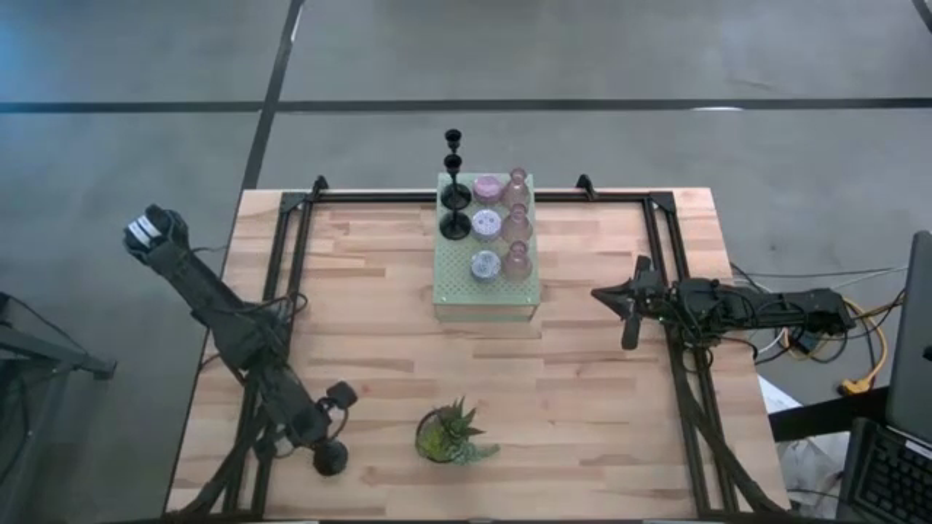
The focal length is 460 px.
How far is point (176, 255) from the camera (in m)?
0.712
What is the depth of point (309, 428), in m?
0.717
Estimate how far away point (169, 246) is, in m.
0.712
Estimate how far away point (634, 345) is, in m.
0.860
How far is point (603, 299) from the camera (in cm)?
91.4
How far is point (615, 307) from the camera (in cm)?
91.5
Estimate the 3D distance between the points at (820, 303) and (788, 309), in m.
0.064
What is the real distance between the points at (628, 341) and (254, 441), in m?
0.671
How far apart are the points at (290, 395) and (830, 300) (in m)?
0.948
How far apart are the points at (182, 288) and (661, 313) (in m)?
0.816
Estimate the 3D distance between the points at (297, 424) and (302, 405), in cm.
3.7
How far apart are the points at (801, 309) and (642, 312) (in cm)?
27.7
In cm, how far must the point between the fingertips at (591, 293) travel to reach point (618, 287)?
5.2
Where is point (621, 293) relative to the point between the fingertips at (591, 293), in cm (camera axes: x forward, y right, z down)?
-2.2, 5.1, -0.1
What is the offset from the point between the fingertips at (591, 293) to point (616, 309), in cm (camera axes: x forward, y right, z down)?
-1.8, 4.4, 3.0
